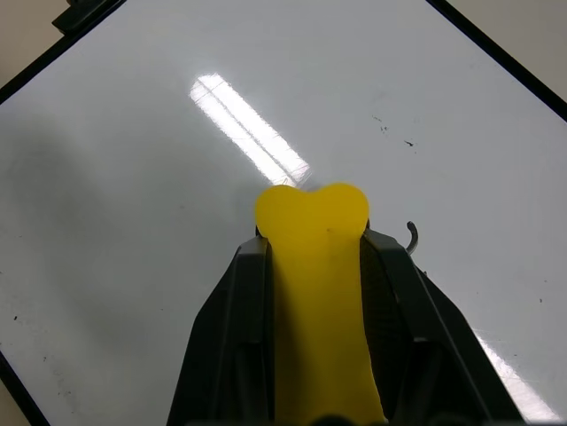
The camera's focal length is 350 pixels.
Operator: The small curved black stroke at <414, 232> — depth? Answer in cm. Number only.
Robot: 10.7
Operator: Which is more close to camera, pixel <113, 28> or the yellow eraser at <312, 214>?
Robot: yellow eraser at <312, 214>
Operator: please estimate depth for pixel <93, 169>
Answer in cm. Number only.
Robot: 11.4
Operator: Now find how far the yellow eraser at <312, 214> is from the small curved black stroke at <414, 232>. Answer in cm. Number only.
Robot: 3.7
